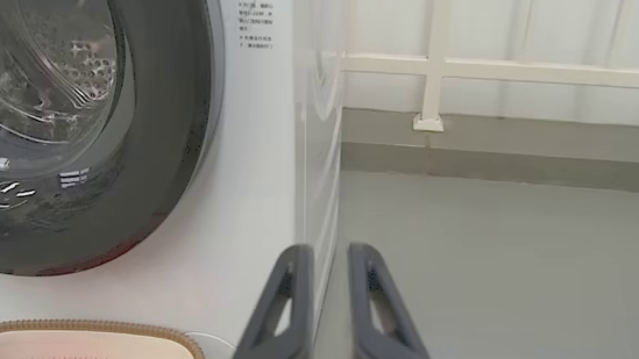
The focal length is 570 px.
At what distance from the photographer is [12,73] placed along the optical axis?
1.951ft

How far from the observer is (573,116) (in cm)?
154.1

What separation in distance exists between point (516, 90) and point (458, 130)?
0.209 meters

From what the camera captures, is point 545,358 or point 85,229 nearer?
point 85,229

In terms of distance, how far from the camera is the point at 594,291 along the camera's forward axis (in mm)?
972

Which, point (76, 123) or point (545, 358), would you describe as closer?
point (76, 123)

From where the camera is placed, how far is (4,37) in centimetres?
58.0

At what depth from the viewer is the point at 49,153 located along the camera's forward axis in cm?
60.1

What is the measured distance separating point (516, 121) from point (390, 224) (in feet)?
1.939

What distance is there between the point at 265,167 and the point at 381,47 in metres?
1.023

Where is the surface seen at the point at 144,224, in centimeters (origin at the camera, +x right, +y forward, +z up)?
(-16.5, 53.6, -4.3)

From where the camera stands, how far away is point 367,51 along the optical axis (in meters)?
1.501

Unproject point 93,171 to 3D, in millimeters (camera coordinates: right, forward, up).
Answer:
(-222, 560, 8)

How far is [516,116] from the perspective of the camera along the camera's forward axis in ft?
5.132

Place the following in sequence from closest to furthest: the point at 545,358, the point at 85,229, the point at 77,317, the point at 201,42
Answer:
1. the point at 201,42
2. the point at 85,229
3. the point at 77,317
4. the point at 545,358

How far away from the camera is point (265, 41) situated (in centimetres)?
49.8

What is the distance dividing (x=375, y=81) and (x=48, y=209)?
1.091 metres

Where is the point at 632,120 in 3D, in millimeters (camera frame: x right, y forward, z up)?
(824, 1527, 156)

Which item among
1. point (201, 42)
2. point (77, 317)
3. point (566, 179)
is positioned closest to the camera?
point (201, 42)

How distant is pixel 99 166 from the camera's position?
1.819ft

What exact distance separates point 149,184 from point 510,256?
0.764 metres

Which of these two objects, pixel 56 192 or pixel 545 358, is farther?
pixel 545 358

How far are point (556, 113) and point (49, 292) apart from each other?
1.335 m
